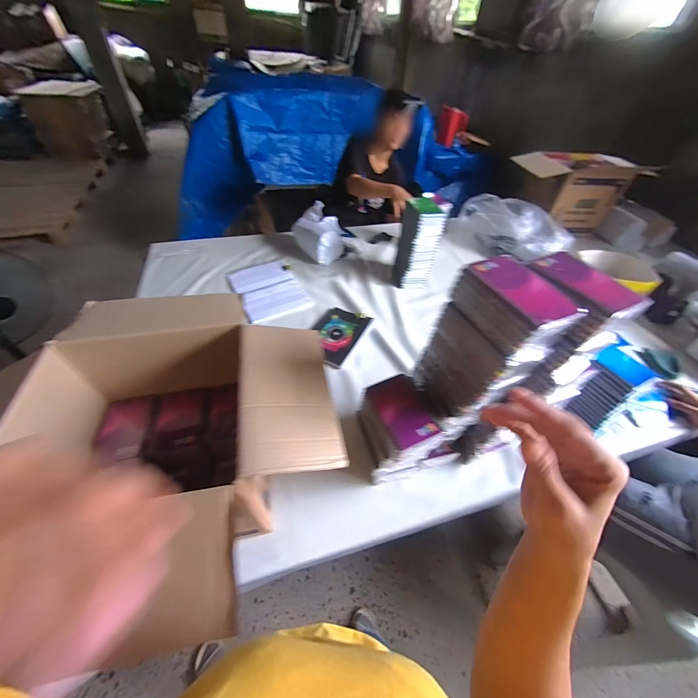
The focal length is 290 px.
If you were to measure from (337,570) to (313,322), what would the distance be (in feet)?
3.68

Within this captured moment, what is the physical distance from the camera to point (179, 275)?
1191 mm

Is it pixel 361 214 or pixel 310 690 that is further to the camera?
pixel 361 214

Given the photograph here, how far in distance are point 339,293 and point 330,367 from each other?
364 mm

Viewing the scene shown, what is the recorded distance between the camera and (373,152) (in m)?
1.56

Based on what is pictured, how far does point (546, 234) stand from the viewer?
4.355 ft

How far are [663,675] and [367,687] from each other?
1.96m

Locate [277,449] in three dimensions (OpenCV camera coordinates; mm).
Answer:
(-96, 134, 395)

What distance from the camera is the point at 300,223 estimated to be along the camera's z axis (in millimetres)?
1238

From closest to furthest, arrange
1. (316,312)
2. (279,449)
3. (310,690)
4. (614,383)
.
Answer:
(310,690) → (279,449) → (614,383) → (316,312)

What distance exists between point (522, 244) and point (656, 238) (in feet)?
3.32

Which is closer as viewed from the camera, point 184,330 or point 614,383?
point 184,330

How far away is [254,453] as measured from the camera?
1.238ft

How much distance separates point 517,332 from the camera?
1.140ft

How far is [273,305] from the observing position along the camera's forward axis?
41.95 inches

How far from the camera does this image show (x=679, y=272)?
1.26 m

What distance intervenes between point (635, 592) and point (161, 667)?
3.704 ft

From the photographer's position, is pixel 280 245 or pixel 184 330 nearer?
pixel 184 330

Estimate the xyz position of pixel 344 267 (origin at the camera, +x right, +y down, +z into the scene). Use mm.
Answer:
(-18, -354, 1273)

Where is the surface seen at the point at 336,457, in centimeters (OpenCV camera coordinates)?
(-1.8, 15.2, 41.2)

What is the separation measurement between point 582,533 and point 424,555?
4.752ft

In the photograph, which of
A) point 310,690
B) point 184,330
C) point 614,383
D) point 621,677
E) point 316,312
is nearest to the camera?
point 310,690

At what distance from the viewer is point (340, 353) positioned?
2.946 feet
